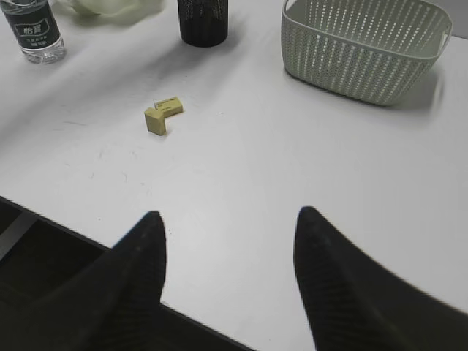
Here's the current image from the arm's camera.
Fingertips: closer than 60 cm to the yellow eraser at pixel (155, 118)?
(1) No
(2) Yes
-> 2
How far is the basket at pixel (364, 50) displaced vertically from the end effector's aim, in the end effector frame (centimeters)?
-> 1.6 cm up
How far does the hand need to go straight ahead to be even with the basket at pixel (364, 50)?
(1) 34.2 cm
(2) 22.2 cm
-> 1
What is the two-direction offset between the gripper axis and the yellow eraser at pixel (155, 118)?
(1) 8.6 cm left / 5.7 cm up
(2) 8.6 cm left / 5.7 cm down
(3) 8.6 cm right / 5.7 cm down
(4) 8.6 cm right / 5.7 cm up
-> 2
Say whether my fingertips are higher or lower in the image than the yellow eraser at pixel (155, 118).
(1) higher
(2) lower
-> 2
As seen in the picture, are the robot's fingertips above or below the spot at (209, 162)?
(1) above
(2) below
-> 2
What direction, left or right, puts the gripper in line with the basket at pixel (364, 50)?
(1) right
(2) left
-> 1
